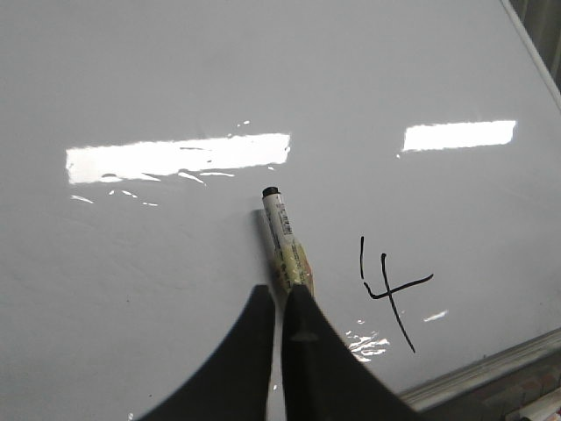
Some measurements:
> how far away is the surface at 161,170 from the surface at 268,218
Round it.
They're about 9 centimeters apart.
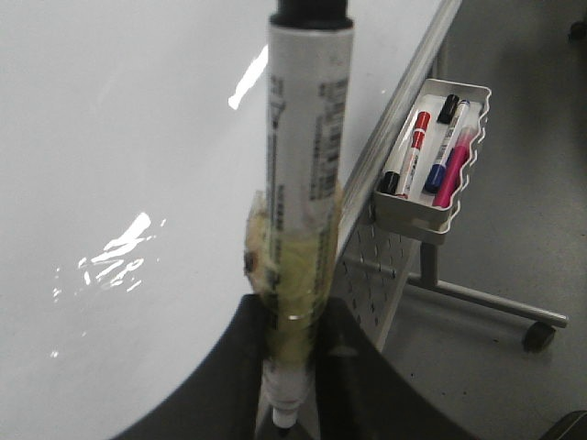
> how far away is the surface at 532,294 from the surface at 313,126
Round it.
They're about 119 centimeters apart.
